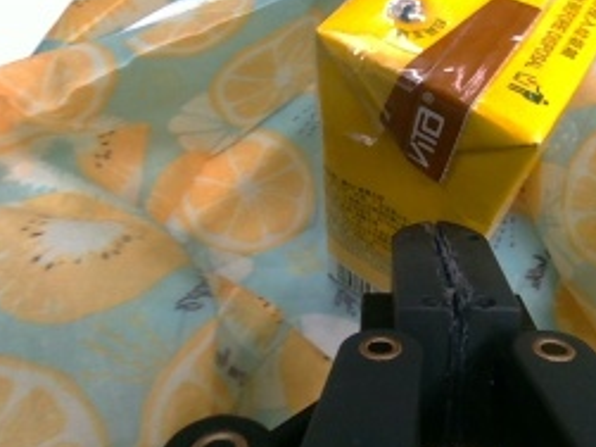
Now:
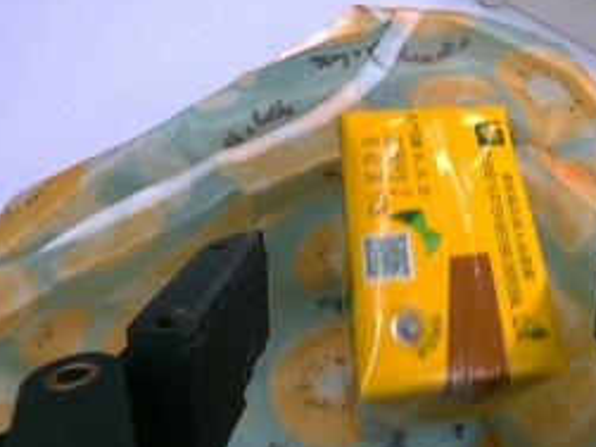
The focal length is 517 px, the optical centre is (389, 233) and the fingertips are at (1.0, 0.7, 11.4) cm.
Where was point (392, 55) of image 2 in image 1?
out of view
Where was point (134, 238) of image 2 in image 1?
[219, 18]
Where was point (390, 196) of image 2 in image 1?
out of view
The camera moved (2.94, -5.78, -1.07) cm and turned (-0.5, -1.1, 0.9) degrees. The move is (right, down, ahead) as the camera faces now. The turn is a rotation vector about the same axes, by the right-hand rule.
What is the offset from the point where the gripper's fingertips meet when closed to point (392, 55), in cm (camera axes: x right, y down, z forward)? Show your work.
Match in image 1: out of view, so can't triangulate
Depth ~ 17.6 cm
Right of the camera = (x - centre x) * depth / focal length = (392 - 389) * 17.6 / 517 = 0.1 cm
Down from the camera = (y - centre y) * depth / focal length = (55 - 233) * 17.6 / 517 = -6.1 cm
From the fingertips = (right, down, depth) - fingertips = (0.1, -6.1, 17.6) - (1.0, 0.7, 11.4) = (-0.9, -6.8, 6.2) cm
Between the fingers? no
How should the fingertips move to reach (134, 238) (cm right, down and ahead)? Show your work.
Match in image 1: (219, 18)
Lens distortion: small
Corrected for the turn = (219, 18) rotated by (0.5, 1.1, -0.9) degrees = (226, 17)
Parallax in y = 17 - 238 = -221 px
Pixels from centre = 17 - 233 = -216 px
Depth = (focal length * move down - pixels from centre * move ahead) / parallax = (517 * (-5.78) - (-216) * (-1.07)) / (-221) = (-2988.26 - 231.12) / (-221) = -3219.38 / (-221) = 14.6 cm
Right of the camera = (x - centre x) * depth / focal length = (134 - 389) * 14.6 / 517 = -7.2 cm
Down from the camera = (y - centre y) * depth / focal length = (238 - 233) * 14.6 / 517 = 0.1 cm
From the fingertips = (right, down, depth) - fingertips = (-7.2, 0.1, 14.6) - (1.0, 0.7, 11.4) = (-8.2, -0.6, 3.2) cm
Between the fingers? no
